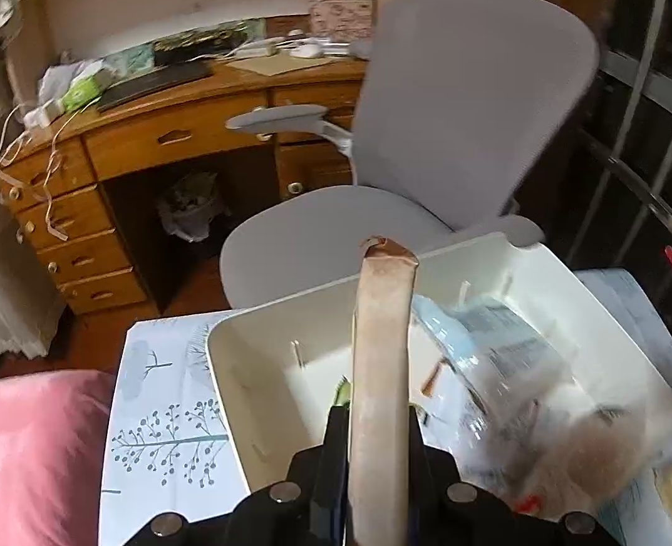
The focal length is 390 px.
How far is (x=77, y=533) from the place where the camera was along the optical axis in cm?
35.2

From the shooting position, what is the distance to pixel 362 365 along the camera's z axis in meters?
0.09

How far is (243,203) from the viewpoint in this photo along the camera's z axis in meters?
1.48

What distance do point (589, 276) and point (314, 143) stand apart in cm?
71.5

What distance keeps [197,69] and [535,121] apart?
86.2 centimetres

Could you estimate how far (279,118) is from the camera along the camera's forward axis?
2.568 feet

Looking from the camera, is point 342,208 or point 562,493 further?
point 342,208

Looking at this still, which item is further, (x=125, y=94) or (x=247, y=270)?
(x=125, y=94)

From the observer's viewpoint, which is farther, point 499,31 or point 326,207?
point 326,207

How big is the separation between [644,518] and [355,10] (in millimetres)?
1352

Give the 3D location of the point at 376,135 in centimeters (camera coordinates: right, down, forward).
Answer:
(8.1, -29.5, 78.8)

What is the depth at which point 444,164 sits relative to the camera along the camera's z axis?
66.6 cm

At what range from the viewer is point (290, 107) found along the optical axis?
0.81m

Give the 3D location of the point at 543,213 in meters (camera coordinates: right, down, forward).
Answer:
(0.471, -0.150, 0.795)

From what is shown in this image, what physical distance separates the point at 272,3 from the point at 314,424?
4.342ft

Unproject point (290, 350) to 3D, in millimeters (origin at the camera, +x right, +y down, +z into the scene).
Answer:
(-40, 67, 332)

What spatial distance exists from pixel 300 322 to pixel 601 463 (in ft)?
0.82

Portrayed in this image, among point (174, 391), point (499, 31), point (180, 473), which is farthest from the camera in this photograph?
point (499, 31)

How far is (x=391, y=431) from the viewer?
7.9cm

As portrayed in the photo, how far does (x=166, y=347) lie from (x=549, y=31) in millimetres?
703

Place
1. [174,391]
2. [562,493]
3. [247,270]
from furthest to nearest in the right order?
[247,270] > [174,391] > [562,493]

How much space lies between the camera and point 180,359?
1.205ft

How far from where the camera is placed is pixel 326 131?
0.86m
